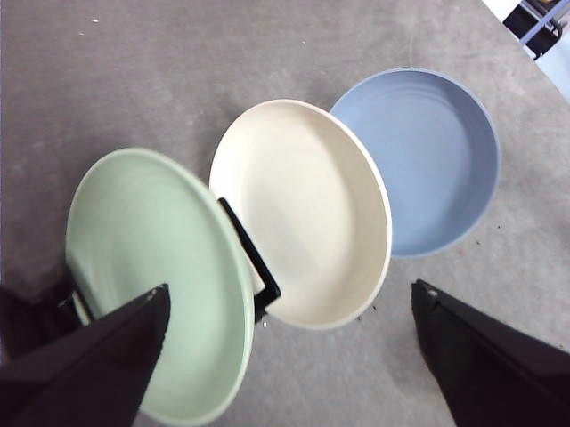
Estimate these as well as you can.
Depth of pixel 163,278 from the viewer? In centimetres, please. 32 cm or so.
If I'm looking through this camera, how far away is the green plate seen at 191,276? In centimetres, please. Depth: 30 cm.
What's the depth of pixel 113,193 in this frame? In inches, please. I'd estimate 13 in.
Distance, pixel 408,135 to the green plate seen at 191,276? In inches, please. 11 in
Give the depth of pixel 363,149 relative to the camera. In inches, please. Approximately 12 in.
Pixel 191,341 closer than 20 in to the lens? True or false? true
